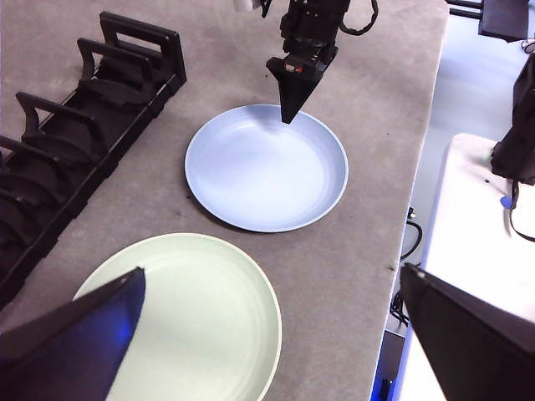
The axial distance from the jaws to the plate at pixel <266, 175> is 0.346m.
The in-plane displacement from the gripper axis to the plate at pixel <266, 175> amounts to 0.010m to the left and 0.065m down.
